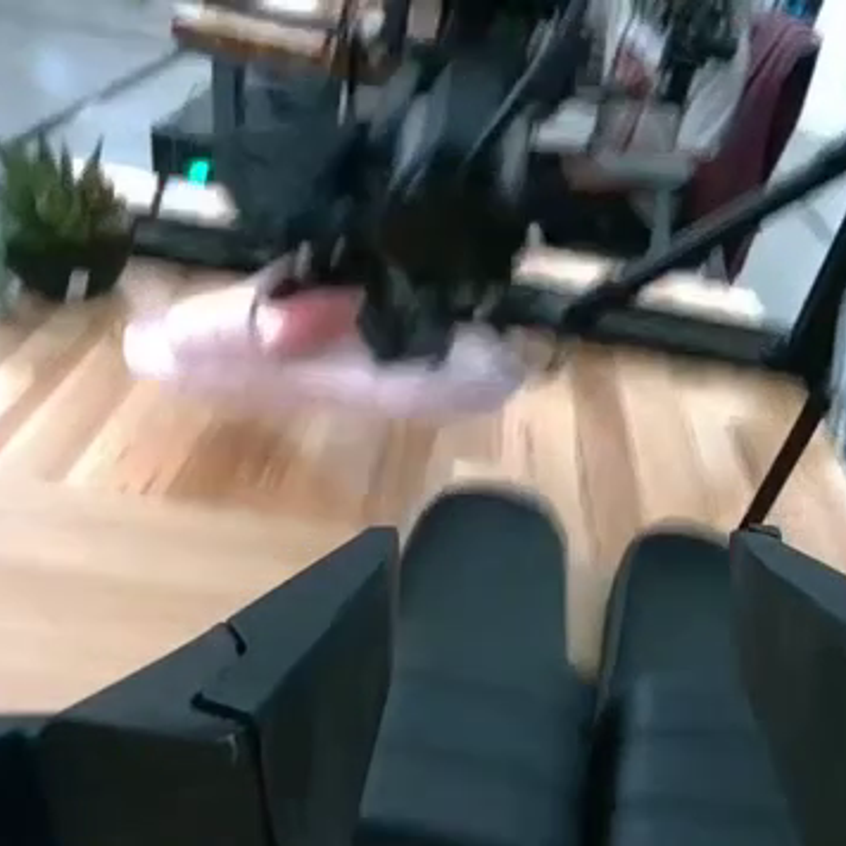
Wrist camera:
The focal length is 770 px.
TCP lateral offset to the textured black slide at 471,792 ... Left 0.02 m.
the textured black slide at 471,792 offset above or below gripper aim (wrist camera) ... Down 0.13 m.
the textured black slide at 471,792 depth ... 0.24 m.
